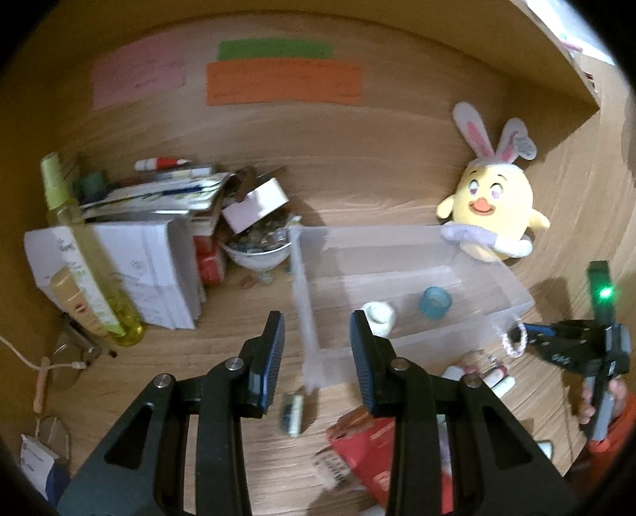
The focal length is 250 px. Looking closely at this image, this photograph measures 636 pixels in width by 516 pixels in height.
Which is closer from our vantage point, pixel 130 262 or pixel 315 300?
pixel 130 262

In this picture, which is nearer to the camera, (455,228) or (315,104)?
(315,104)

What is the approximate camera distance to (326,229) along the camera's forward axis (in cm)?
27.6

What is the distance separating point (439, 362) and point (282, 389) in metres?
0.164

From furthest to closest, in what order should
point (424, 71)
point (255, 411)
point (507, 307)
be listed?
point (424, 71) > point (507, 307) > point (255, 411)

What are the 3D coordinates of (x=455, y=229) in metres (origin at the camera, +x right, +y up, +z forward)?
(0.201, 0.039, 0.315)

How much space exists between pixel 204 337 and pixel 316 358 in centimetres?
15.0

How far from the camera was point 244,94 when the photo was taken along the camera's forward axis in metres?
0.250

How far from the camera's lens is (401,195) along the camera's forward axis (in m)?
0.398

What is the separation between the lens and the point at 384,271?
13.10 inches

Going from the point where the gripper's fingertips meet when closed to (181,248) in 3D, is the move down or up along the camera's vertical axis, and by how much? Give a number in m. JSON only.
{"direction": "up", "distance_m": 0.042}

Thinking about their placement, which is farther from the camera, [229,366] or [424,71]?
[424,71]

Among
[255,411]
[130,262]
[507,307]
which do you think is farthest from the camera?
[507,307]

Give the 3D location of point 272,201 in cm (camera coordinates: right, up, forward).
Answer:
(-5.2, 6.4, 27.5)

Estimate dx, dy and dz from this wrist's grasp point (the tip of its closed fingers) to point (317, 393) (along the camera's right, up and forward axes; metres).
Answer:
(0.000, -0.090, 0.066)

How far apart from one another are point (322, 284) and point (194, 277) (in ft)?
0.516

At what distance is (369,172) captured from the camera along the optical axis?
36.0cm

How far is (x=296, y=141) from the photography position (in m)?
0.307

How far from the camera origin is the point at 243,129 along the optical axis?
27.9 cm

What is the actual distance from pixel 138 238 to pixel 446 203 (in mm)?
473

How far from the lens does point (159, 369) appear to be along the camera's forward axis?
19.3cm

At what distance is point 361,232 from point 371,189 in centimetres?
12.7

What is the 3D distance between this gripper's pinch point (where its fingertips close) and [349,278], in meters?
0.197

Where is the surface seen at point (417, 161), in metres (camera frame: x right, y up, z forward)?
(0.168, 0.159, 0.364)

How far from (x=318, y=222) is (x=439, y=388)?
34.1 cm

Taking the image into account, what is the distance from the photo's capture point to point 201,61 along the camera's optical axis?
0.673 feet

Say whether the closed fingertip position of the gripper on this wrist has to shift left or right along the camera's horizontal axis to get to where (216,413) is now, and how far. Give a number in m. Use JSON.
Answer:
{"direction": "left", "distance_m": 0.027}
